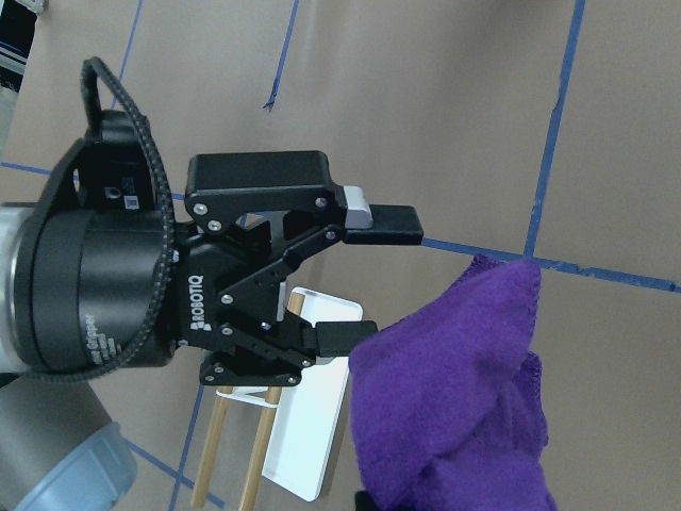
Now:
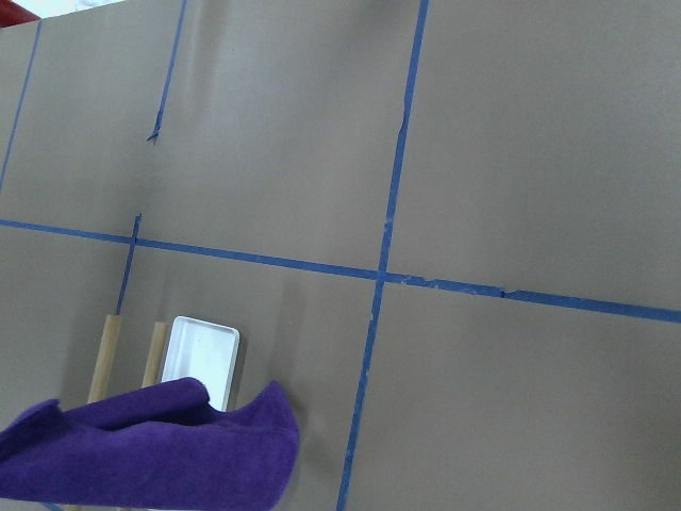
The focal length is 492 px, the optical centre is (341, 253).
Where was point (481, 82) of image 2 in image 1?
out of view
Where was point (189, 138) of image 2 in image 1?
[310, 108]
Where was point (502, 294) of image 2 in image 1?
[672, 287]
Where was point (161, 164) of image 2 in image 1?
[277, 133]
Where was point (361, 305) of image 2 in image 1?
hidden
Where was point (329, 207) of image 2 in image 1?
[468, 186]
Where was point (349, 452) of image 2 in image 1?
hidden
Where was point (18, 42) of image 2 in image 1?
[119, 1]
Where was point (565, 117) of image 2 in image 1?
out of view
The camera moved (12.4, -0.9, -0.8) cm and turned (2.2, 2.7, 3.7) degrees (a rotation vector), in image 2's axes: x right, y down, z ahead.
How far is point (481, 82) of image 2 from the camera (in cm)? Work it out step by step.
Match in image 1: out of view, so can't triangulate
Estimated depth ≈ 50.1 cm
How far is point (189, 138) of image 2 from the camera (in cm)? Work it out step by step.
Match in image 1: (310, 108)
Lens distortion: small
With the camera's turn undone = (310, 108) rotated by (-2.2, -2.7, -3.7) degrees = (278, 131)
Shift in x = 278 − 189 = 89 px
Pixels from centre = 278 − 341 = -63 px
Depth = (focal length × move right − pixels from centre × move ahead) / shift = (492 × 12.4 − (-63) × (-0.8)) / 89 = (6100.8 − 50.4) / 89 = 6050.4 / 89 = 68.0 cm
